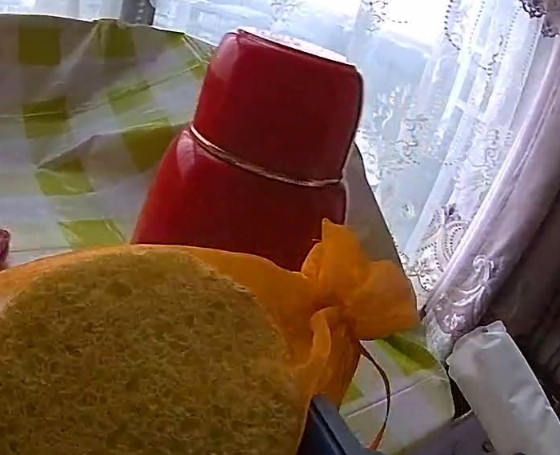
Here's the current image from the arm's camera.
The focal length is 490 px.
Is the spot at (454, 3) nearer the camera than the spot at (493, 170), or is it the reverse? the spot at (454, 3)
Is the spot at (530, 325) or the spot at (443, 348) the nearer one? the spot at (443, 348)
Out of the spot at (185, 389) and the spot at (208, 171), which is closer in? the spot at (185, 389)
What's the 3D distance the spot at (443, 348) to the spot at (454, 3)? 87.0 centimetres
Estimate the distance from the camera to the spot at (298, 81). 23.9 centimetres
